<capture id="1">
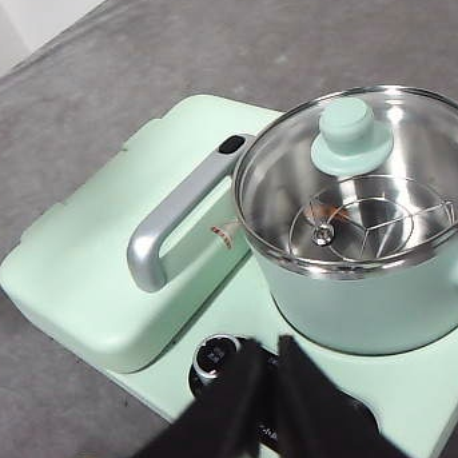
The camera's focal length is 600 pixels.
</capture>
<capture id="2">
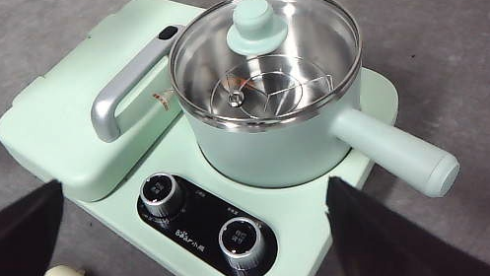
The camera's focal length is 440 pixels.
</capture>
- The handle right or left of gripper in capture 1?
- Left
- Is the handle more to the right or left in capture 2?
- Left
